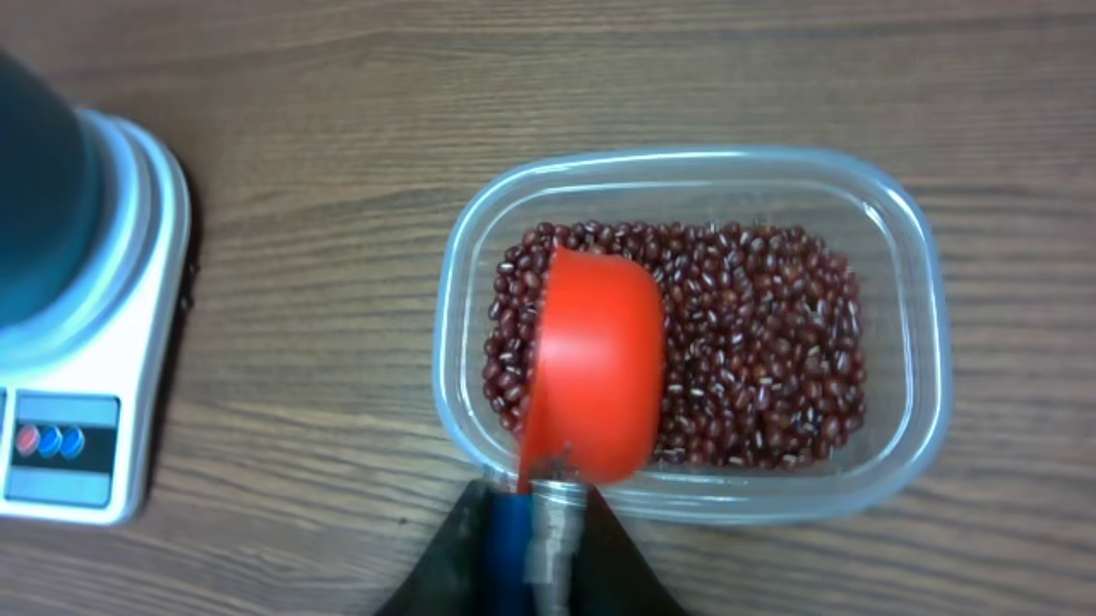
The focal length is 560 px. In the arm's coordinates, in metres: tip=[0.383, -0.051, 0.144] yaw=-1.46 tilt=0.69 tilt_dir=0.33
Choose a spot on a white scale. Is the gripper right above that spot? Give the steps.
White scale: pixel (81, 353)
Where the gripper would land: (608, 471)
Offset right in the image: about -0.270 m
Offset up in the image: about 0.055 m
Image right, in the arm's axes = (cos(yaw), sin(yaw)) = (cos(-1.46), sin(-1.46)) = (0.111, -0.994)
Image up, in the arm's axes = (-sin(yaw), cos(yaw)) = (0.994, 0.111)
Move = offset right * image right + offset up * image up = -0.270 * (0.111, -0.994) + 0.055 * (0.994, 0.111) = (0.025, 0.274) m
Goal = tip + move = (0.383, -0.051) + (0.025, 0.274) = (0.408, 0.223) m
Distance to move = sqrt(0.025^2 + 0.274^2) = 0.275 m
Lined up (within 0.02 m)? 0.275 >= 0.02, so no
